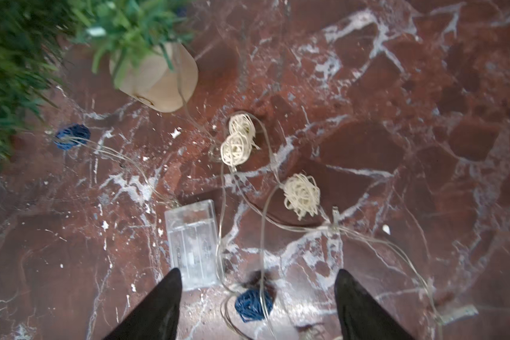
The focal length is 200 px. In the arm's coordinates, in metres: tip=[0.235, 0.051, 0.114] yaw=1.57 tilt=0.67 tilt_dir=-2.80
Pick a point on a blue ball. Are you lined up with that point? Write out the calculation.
Blue ball: at (252, 304)
Spot straight below the gripper: (285, 235)
Offset right in the image ≈ -0.028 m
Offset up in the image ≈ -0.054 m
Image right, in the arm's axes = (cos(yaw), sin(yaw)) = (cos(1.57), sin(1.57)) = (0.001, 1.000)
Image up, in the arm's axes = (-sin(yaw), cos(yaw)) = (-1.000, 0.001)
Move = offset right * image right + offset up * image up = -0.028 * (0.001, 1.000) + (-0.054) * (-1.000, 0.001) = (0.054, -0.028) m
New position = tip + move = (0.235, 0.051) + (0.054, -0.028) = (0.289, 0.023) m
Distance to move = sqrt(0.054^2 + (-0.028)^2) = 0.061 m
Lined up (within 0.02 m)? 0.061 >= 0.02, so no
